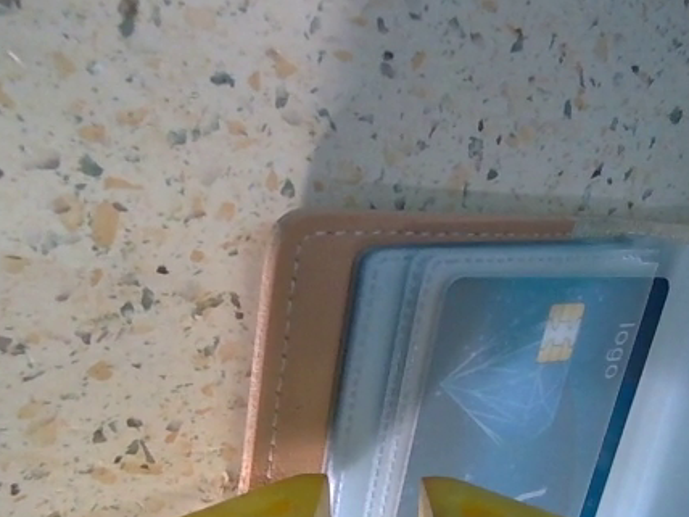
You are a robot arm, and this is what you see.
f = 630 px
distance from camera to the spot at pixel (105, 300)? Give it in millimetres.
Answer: Approx. 81 mm.
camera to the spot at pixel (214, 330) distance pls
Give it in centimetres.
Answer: Approx. 9.0 cm.
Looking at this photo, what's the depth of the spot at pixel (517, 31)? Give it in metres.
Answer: Approx. 0.099 m.
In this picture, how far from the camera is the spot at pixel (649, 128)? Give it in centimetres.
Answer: Approx. 12.1 cm.
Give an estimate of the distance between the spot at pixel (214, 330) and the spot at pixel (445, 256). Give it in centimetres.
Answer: Approx. 3.5 cm.
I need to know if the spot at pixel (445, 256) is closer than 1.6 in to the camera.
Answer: No.
